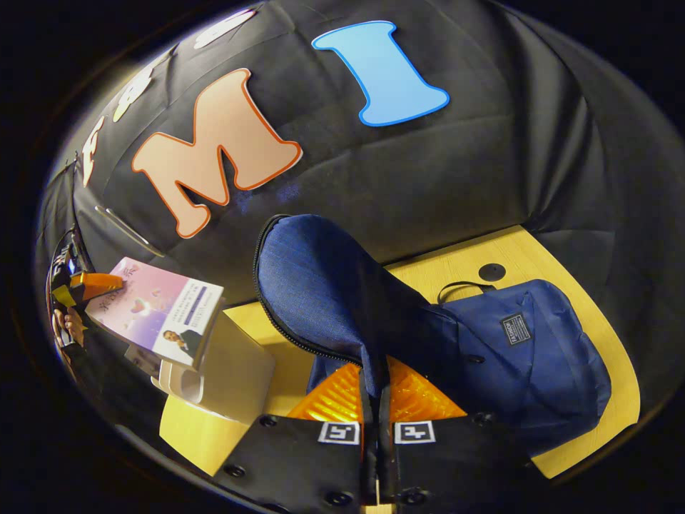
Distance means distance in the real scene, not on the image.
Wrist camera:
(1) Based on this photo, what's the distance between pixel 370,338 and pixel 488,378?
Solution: 8.0 inches
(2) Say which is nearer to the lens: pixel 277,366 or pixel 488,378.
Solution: pixel 488,378
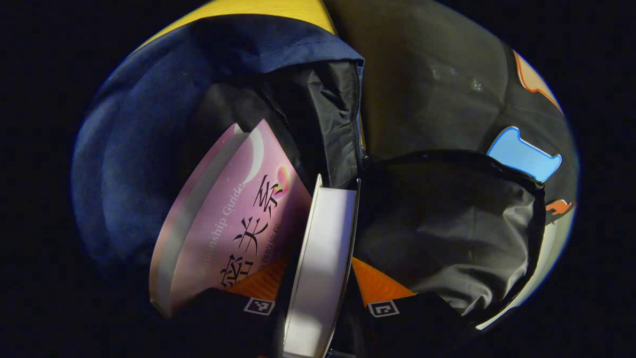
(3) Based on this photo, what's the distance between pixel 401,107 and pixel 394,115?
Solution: 0.9 inches
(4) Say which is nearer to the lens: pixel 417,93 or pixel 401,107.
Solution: pixel 417,93
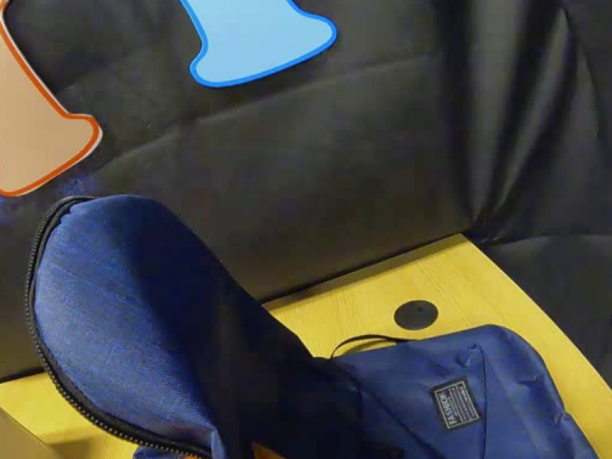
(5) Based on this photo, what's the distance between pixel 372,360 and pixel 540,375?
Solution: 6.4 inches
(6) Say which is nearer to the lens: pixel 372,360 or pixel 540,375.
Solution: pixel 540,375
